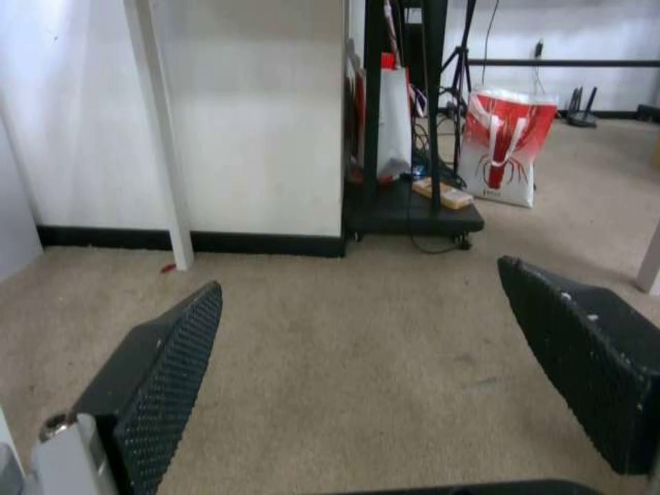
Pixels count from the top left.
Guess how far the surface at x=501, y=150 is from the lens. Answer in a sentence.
The depth of the surface at x=501, y=150 is 46.9 inches.

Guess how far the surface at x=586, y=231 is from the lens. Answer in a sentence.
The depth of the surface at x=586, y=231 is 43.5 inches.

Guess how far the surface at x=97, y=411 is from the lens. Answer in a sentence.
The depth of the surface at x=97, y=411 is 2.6 inches.

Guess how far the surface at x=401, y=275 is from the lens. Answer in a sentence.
The depth of the surface at x=401, y=275 is 34.4 inches.

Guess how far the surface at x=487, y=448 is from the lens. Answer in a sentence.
The depth of the surface at x=487, y=448 is 19.9 inches.

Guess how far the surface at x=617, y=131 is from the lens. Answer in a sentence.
The depth of the surface at x=617, y=131 is 90.4 inches.

